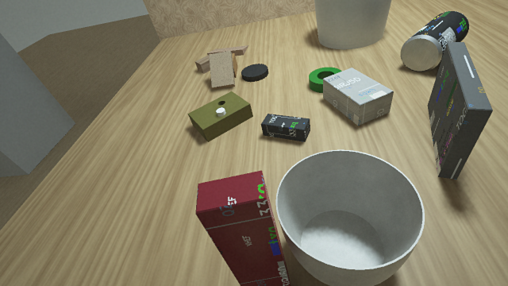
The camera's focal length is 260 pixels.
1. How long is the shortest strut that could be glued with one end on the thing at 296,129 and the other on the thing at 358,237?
Roughly 4.3 inches
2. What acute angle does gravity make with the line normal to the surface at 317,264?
Roughly 89 degrees
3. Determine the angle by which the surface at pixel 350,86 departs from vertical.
Roughly 90 degrees
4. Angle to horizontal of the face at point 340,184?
Roughly 78 degrees
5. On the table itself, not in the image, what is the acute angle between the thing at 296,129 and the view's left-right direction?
Roughly 25 degrees
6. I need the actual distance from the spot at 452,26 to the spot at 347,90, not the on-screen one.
Roughly 9.1 inches
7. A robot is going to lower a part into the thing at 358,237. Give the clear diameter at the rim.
Roughly 4.3 inches
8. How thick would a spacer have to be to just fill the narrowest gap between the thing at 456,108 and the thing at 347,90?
Roughly 2.0 inches
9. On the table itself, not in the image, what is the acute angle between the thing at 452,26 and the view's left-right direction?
Roughly 42 degrees
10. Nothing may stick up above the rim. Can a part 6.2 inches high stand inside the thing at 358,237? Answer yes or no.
No
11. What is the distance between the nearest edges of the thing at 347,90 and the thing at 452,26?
Roughly 4.0 inches
